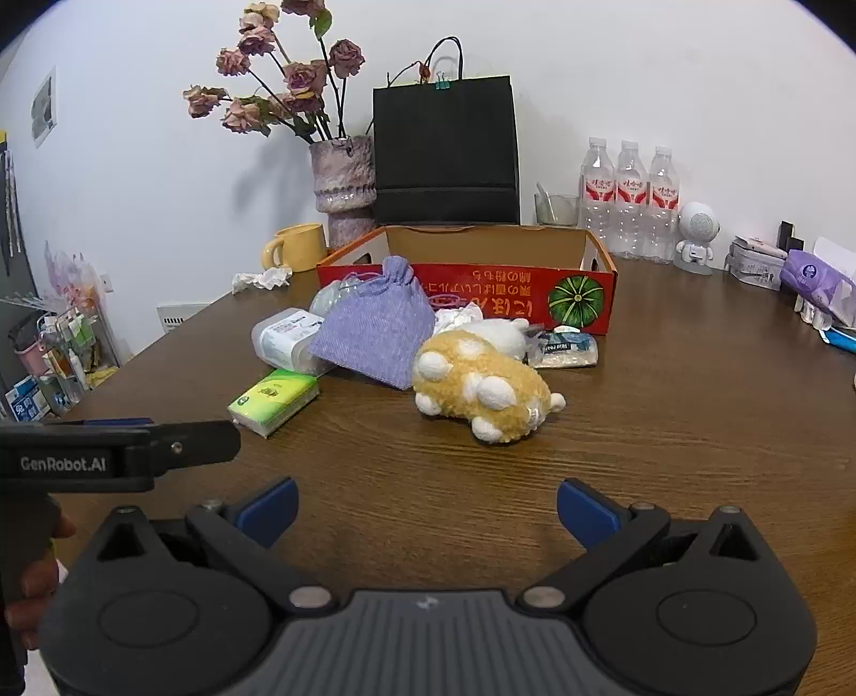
Q1. Is the width of the yellow plush toy larger than 10 centimeters?
A1. No

Q2. Across the image, toward the red cardboard box near <551, 276>, which way does the green tissue pack need to go? Left or right?
A2. right

Q3. For horizontal centring in the photo, must the white plastic wipes container near <281, 339> travel left or right?
A3. right

Q4. What 3D move in camera directions (left/right, up/down, forward/back) takes the yellow plush toy near <461, 378> to the position of the white plastic wipes container near <281, 339>? I need it in cm.
A4. 15.9 to the left / 3.7 up / 8.3 forward

Q5. To get the red cardboard box near <551, 276> to the green tissue pack, which way does it have to go in the frame: down or up?
A5. down

